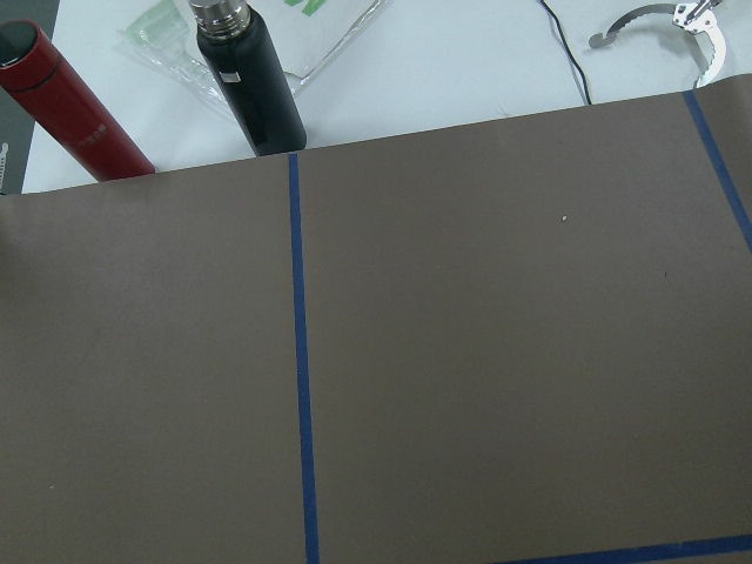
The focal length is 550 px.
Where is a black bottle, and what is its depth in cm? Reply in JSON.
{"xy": [248, 81], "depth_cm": 56.2}
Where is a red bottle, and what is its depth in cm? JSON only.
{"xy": [69, 106], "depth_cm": 55.2}
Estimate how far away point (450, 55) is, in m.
0.666
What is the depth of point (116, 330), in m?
0.505
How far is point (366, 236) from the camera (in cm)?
51.4
